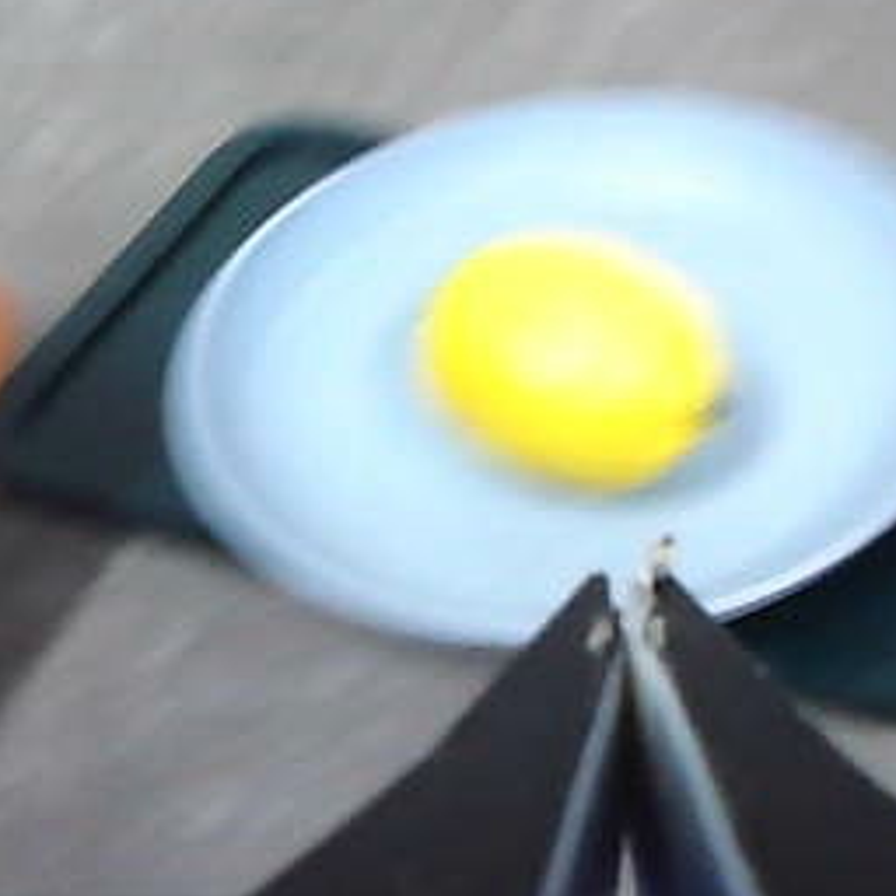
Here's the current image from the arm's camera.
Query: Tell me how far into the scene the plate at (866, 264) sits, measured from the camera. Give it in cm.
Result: roughly 42.2 centimetres
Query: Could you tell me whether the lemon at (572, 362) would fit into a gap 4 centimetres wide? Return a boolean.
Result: false
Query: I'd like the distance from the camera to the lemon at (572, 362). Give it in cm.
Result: roughly 35.0 centimetres
